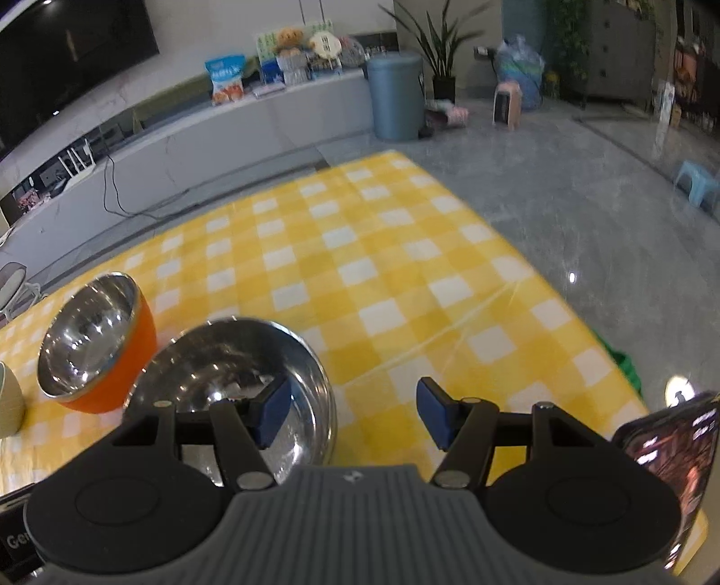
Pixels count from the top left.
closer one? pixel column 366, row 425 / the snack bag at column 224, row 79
pixel column 366, row 425
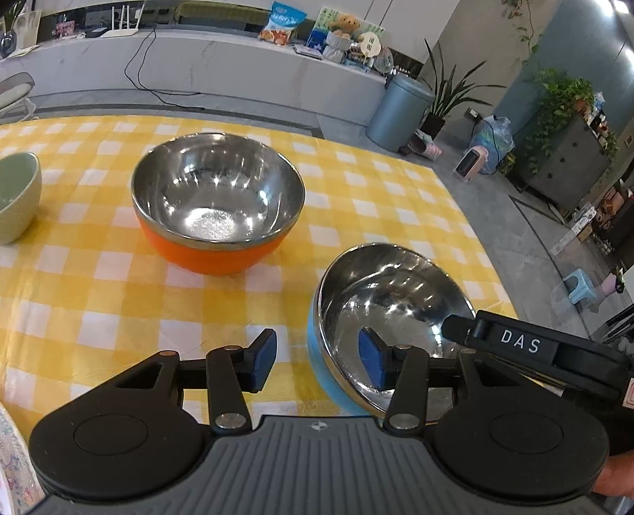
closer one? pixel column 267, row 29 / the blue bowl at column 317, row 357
the blue bowl at column 317, row 357
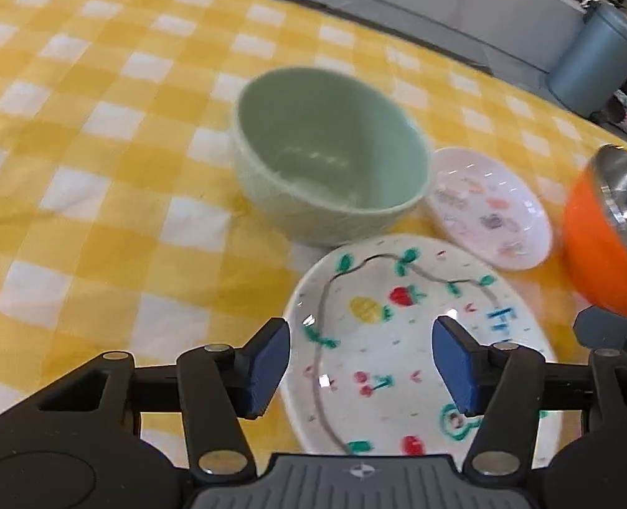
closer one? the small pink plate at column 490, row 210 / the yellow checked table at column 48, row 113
the yellow checked table
